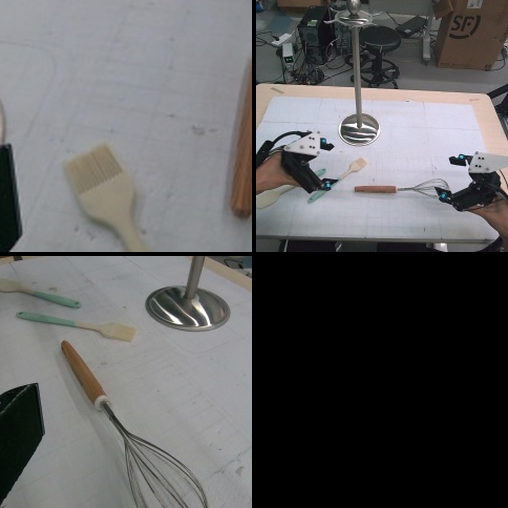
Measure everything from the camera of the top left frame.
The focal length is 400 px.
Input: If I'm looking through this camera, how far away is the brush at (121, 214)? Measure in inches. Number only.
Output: 9.0
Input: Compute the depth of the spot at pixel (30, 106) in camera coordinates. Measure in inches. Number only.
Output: 11.4
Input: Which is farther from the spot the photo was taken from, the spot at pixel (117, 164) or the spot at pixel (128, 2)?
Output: spot at pixel (128, 2)
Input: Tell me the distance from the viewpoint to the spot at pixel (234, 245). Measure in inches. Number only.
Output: 8.3
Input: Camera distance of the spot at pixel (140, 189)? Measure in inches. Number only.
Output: 9.4
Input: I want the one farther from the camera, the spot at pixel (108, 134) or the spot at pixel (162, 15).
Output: spot at pixel (162, 15)
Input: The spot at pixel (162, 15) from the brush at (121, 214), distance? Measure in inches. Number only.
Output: 6.6
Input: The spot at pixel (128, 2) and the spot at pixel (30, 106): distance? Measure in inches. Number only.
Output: 4.7
